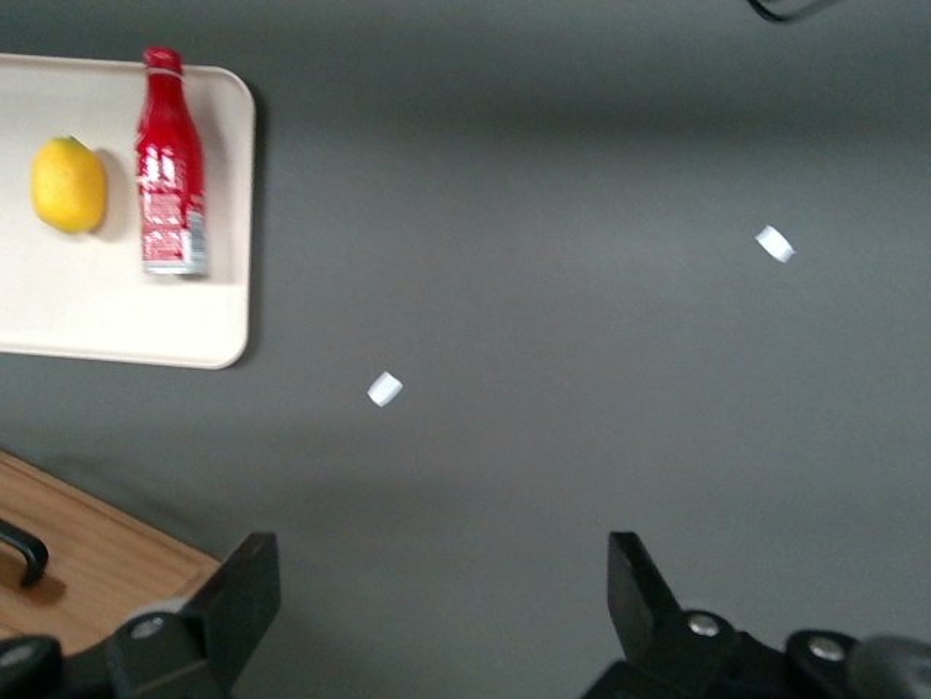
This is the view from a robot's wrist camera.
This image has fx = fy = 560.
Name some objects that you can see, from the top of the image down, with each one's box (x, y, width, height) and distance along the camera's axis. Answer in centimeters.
red bottle: [137, 47, 71, 228], 47.5 cm
white tray: [0, 54, 255, 314], 52.1 cm
yellow lemon: [31, 137, 75, 96], 47.1 cm
white tape piece: [756, 226, 40, 38], 50.6 cm
white tape piece: [368, 371, 35, 37], 52.3 cm
wooden box: [0, 451, 218, 203], 46.9 cm

